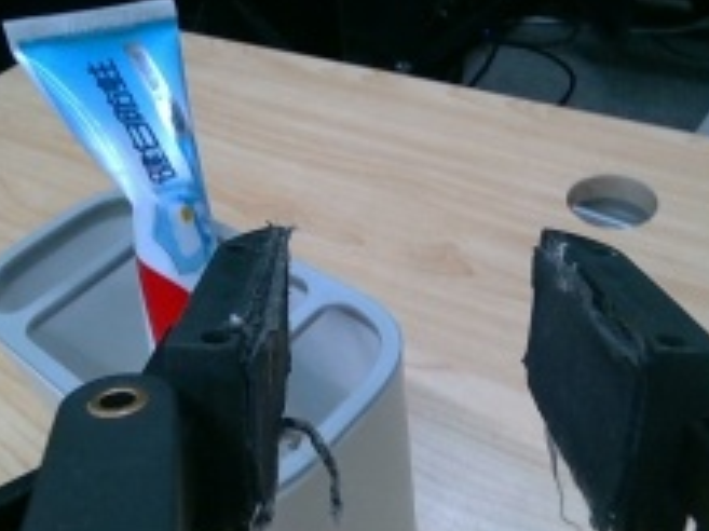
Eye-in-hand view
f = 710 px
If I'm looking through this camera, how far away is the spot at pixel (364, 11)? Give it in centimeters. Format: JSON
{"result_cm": 164.6}
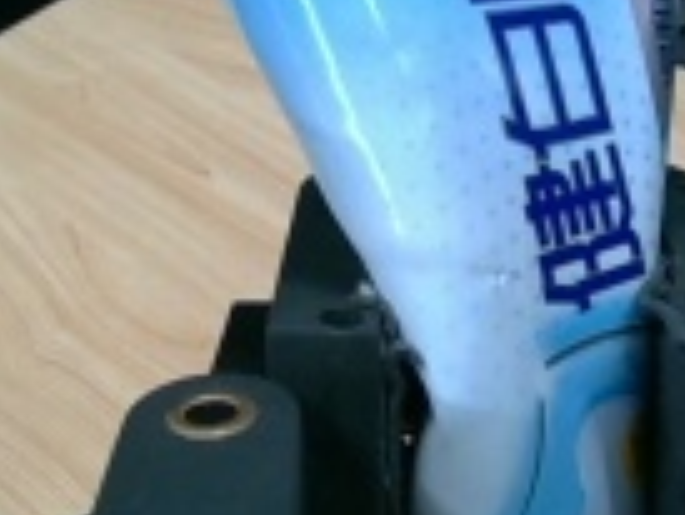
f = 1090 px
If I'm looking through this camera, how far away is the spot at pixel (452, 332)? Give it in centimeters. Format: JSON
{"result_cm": 8.1}
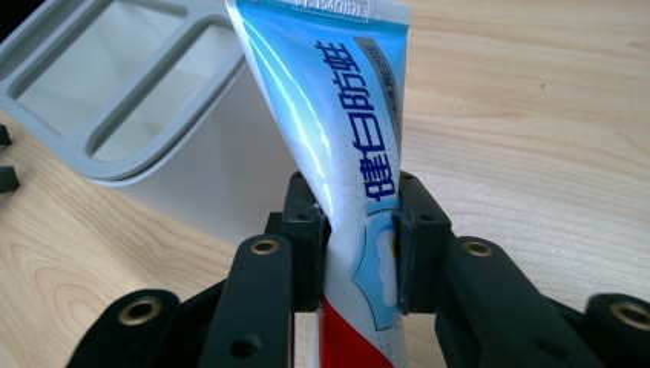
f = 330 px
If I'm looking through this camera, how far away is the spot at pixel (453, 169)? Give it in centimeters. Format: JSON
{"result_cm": 18.9}
